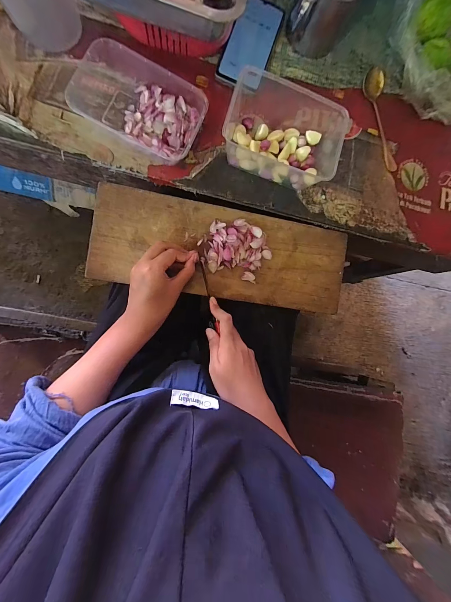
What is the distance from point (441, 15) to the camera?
430 mm

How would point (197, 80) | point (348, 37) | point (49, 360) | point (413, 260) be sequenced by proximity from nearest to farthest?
point (197, 80) < point (348, 37) < point (49, 360) < point (413, 260)

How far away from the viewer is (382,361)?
1.16 meters

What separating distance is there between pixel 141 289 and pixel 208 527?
261 millimetres

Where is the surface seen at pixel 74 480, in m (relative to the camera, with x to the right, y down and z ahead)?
(-0.101, 0.120, 0.168)

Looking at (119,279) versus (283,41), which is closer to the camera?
(119,279)

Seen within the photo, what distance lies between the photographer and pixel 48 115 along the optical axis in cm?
36.8

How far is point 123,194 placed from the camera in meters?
0.39

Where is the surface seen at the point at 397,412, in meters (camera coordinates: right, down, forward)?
(0.447, 0.289, 0.655)

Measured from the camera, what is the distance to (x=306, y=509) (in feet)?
0.71

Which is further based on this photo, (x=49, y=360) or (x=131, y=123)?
(x=49, y=360)

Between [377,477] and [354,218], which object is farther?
[377,477]

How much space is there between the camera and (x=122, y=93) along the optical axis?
38.9 centimetres

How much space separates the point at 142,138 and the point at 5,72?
0.22m

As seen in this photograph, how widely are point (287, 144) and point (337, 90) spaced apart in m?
0.16

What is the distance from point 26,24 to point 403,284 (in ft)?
4.63

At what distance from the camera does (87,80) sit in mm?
378

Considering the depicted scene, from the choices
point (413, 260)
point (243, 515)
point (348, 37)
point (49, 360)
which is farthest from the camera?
point (413, 260)

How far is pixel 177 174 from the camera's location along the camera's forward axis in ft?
1.32

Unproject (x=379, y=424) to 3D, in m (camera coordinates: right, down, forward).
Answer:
(0.390, 0.312, 0.637)

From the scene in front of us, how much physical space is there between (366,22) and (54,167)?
2.101ft

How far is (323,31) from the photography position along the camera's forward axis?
41.4 centimetres

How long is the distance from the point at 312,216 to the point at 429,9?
15.42 inches
